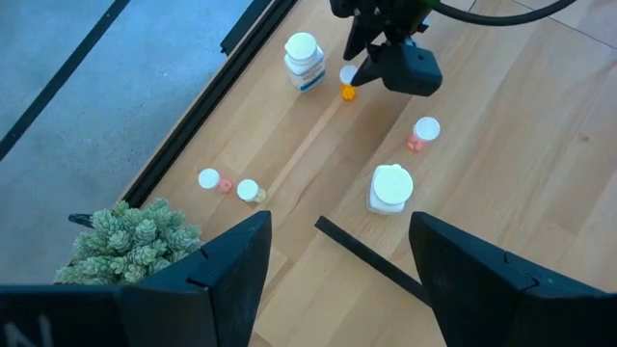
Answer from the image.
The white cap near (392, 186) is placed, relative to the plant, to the right in this shot.
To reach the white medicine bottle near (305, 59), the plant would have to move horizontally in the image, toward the right.
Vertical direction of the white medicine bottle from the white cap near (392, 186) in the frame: up
